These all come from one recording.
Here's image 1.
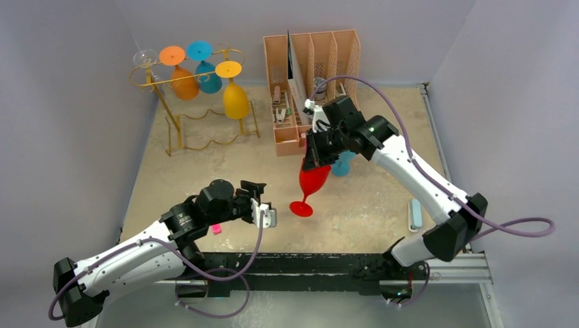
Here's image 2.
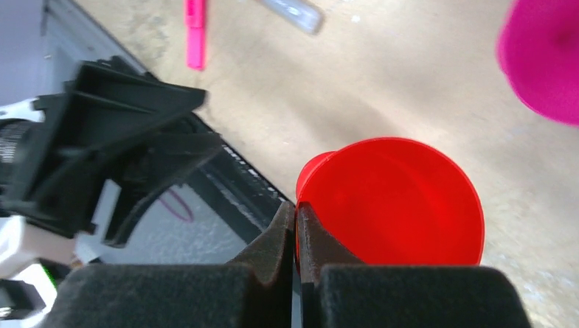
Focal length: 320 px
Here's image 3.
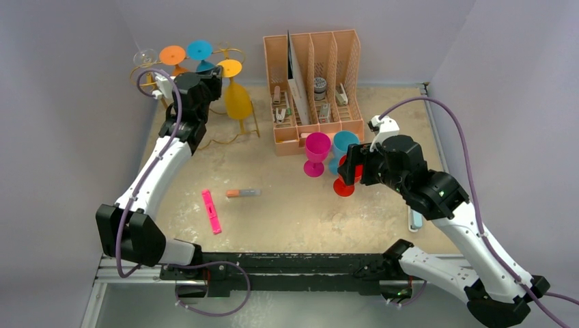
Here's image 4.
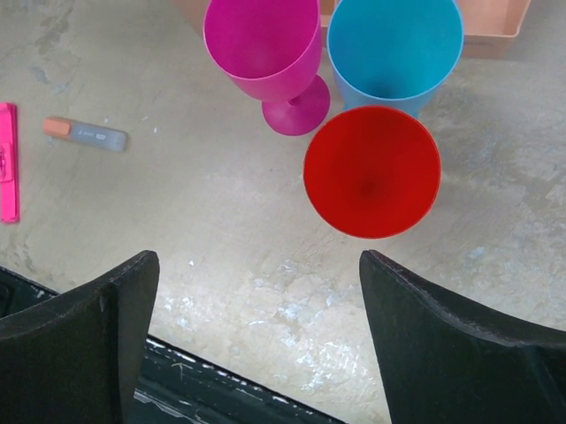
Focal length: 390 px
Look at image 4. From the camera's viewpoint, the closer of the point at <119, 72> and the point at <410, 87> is the point at <410, 87>.
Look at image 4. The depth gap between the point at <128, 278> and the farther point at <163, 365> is 31.5 centimeters.
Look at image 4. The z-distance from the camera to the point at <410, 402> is 10.1 centimeters.
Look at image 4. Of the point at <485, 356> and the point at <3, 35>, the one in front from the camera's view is the point at <485, 356>.
